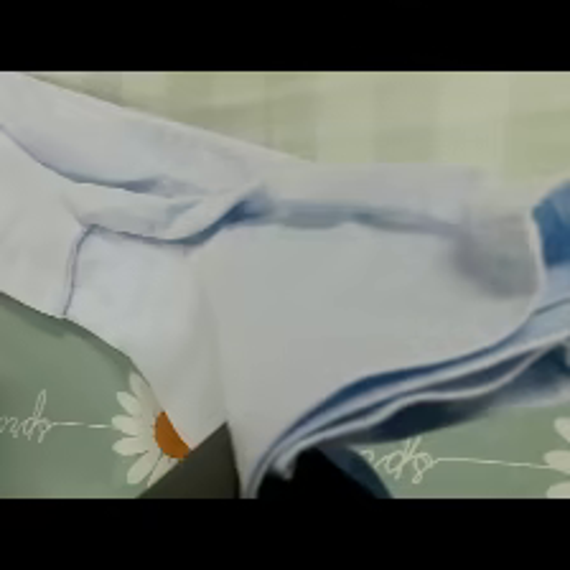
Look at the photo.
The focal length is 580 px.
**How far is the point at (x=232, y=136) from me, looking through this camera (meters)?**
0.425

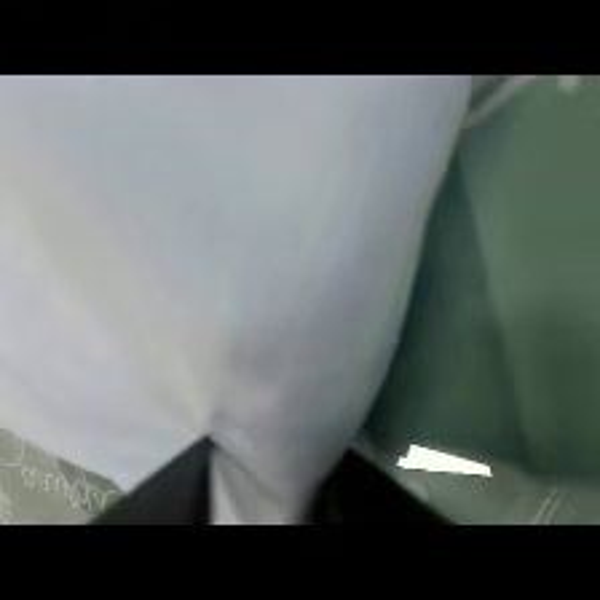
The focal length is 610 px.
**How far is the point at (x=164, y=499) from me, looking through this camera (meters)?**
0.142

